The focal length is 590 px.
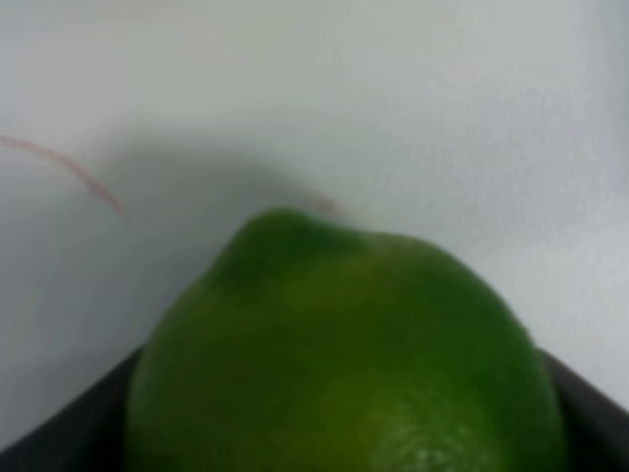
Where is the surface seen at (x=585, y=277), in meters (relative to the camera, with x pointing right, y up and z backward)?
(0.061, -0.009, -0.138)

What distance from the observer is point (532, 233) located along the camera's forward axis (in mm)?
135

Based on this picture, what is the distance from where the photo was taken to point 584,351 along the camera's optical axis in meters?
0.140

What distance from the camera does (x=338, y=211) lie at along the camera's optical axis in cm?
12.9

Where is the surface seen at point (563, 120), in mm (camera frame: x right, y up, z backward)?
(53, 26, -131)

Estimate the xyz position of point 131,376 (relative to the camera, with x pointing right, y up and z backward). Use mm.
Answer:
(-32, -23, -102)

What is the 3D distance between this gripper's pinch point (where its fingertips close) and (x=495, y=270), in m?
0.045

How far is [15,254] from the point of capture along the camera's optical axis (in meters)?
0.122

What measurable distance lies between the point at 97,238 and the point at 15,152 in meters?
0.023

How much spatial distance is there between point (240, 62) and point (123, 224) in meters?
0.041

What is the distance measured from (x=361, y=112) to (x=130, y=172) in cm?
4.9

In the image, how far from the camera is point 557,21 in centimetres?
12.8

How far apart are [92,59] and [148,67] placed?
0.034 feet

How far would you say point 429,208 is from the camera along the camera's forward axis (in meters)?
0.131

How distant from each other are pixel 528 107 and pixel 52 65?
0.320ft

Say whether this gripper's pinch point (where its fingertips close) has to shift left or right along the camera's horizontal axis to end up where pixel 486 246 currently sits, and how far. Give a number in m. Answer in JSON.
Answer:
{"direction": "right", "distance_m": 0.034}

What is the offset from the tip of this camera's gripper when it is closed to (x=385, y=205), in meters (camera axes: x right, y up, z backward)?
(0.011, 0.038, -0.006)

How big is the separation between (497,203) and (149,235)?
7.6cm

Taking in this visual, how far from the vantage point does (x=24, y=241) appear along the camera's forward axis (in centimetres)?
12.2

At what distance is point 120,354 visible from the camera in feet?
0.422

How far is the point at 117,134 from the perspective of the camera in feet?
0.394
